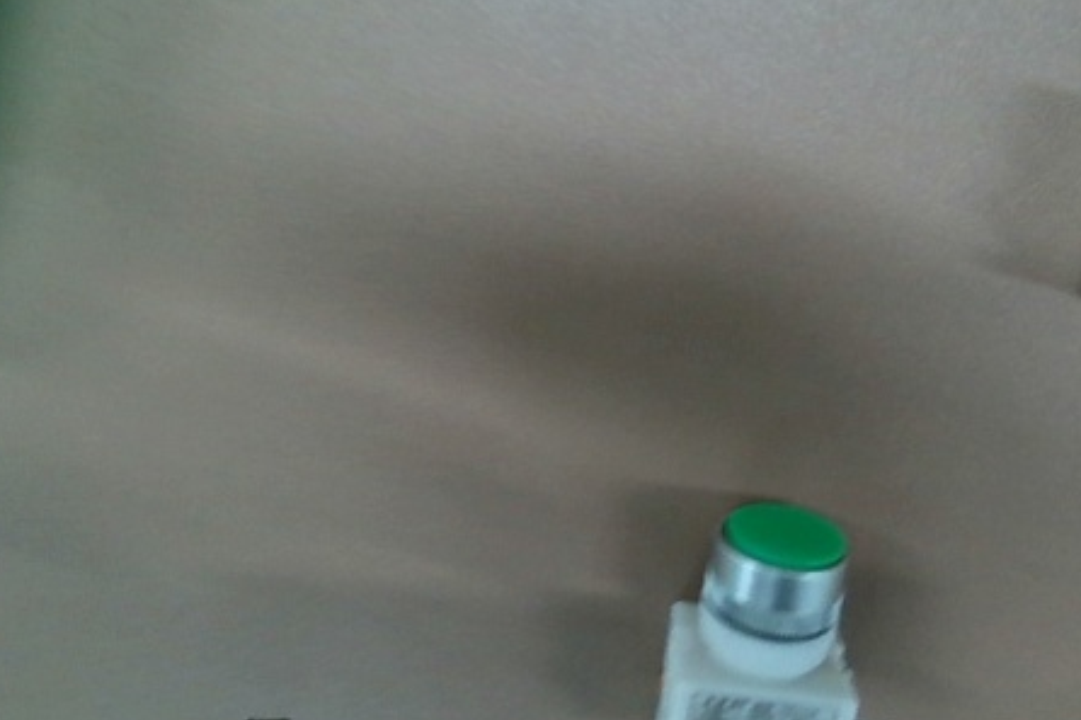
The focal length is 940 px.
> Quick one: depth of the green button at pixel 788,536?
19.4 centimetres
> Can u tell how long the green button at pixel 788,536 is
2.6 centimetres
